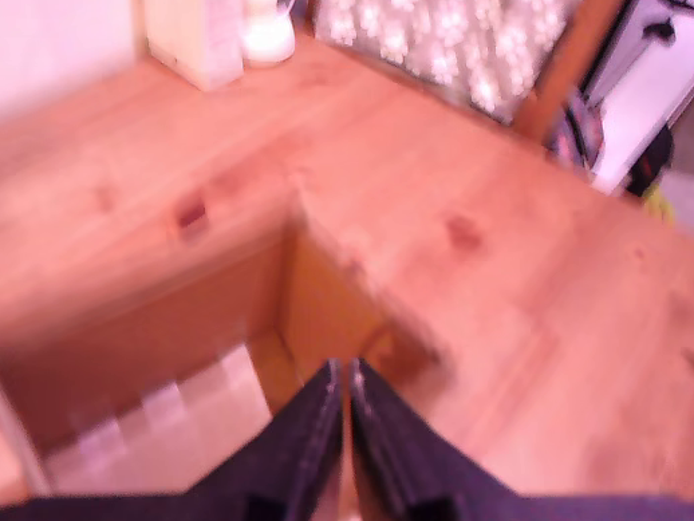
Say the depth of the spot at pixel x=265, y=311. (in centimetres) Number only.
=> 35.7
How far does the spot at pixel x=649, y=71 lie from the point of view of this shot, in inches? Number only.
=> 56.0
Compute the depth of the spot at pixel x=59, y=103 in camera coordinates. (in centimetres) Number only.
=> 57.0
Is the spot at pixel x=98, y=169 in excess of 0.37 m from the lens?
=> Yep.
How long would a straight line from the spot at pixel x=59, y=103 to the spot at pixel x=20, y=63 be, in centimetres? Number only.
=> 5.5
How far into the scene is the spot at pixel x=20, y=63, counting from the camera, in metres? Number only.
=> 0.521
